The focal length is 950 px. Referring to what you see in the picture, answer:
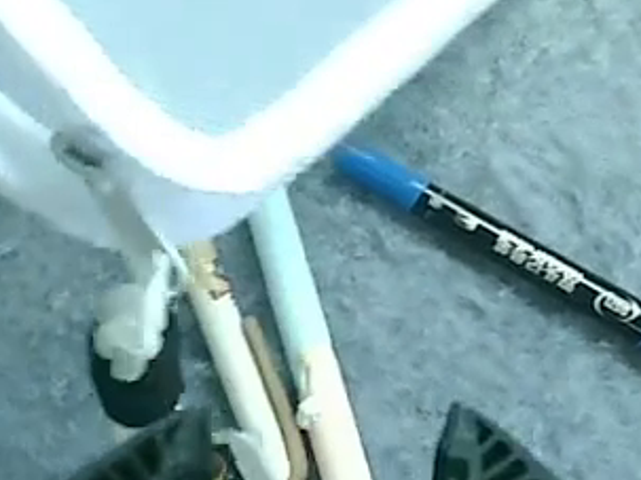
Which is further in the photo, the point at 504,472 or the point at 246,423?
the point at 246,423

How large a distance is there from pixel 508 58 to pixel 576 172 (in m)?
0.039

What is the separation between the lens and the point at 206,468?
11.8 cm

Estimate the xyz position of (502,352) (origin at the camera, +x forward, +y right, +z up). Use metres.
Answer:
(0.256, 0.049, -0.030)

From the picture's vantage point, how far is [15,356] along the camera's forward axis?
0.247 metres

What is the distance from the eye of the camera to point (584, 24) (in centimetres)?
28.3

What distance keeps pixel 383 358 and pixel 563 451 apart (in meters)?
0.052

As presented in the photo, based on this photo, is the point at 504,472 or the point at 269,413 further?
the point at 269,413

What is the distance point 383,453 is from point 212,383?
1.90 inches

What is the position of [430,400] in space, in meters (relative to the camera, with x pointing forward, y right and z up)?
(0.252, 0.029, -0.043)

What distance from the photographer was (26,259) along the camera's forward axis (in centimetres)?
25.3

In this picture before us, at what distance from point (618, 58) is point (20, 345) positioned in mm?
187

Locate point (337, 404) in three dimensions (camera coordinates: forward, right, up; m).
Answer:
(0.239, 0.004, -0.042)

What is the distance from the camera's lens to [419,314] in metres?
0.257

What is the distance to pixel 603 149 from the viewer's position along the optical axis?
0.274 metres

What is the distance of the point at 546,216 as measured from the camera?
0.877 feet

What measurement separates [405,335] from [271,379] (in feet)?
0.128

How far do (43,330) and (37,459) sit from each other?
33mm

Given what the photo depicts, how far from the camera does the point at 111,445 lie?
24.3 centimetres

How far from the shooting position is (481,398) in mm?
253

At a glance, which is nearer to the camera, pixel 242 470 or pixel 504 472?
pixel 504 472
